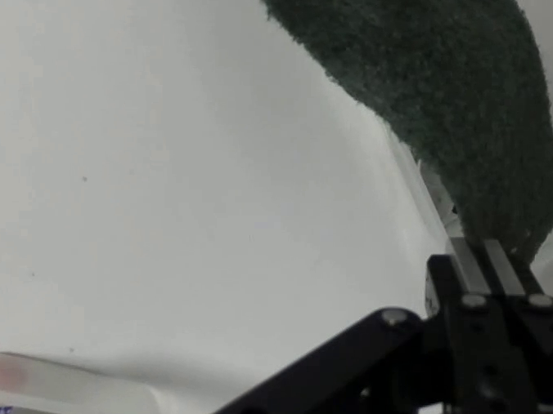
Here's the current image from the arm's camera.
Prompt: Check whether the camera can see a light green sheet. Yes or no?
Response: No.

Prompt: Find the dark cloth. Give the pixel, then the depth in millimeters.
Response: <453, 71>, 166 millimetres

